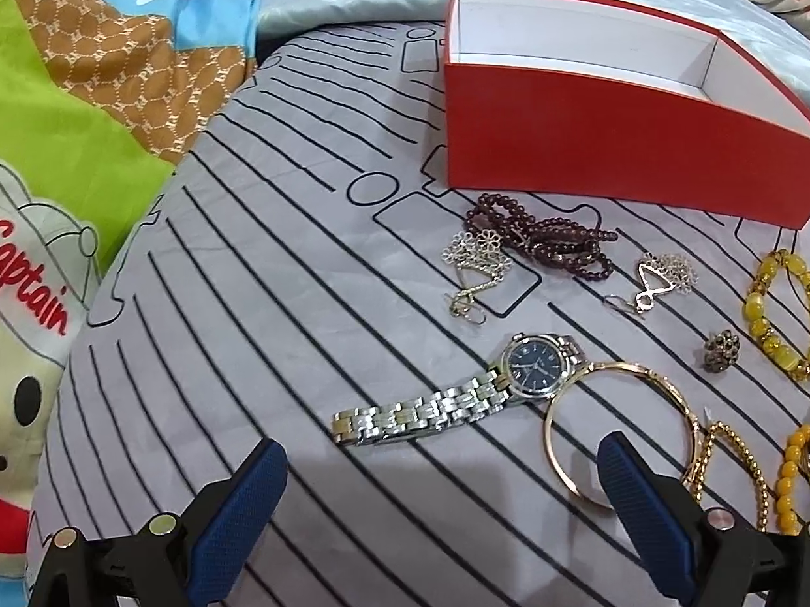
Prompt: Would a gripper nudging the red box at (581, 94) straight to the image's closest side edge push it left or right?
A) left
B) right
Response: B

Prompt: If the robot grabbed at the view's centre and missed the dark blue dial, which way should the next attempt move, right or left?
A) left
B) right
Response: B

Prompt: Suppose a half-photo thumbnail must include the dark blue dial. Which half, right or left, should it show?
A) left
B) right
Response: B

